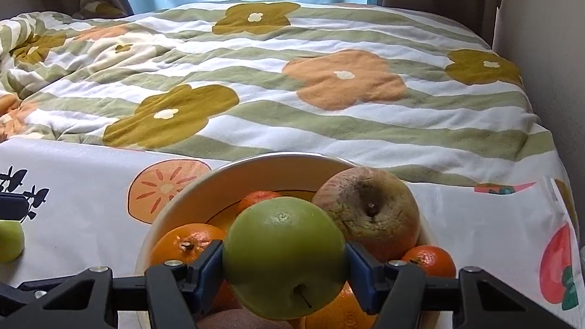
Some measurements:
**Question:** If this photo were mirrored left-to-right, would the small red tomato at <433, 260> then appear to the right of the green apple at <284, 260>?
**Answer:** no

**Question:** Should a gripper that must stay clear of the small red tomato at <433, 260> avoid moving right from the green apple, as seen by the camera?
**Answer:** yes

